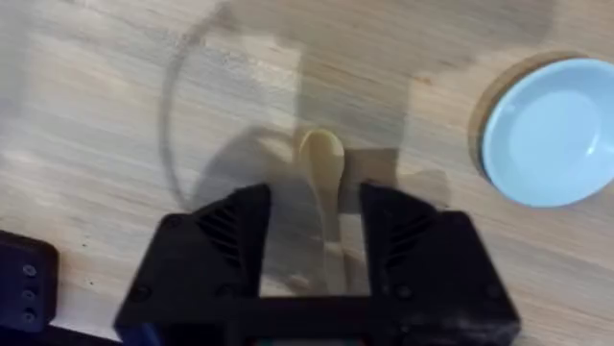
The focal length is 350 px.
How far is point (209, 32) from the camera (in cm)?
17.7
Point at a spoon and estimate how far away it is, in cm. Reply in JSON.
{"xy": [322, 173], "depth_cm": 19.9}
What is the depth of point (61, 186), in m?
0.210
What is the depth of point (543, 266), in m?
0.226
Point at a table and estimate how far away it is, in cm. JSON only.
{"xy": [86, 135], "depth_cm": 19.7}
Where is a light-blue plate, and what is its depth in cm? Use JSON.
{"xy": [551, 130], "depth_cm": 18.7}
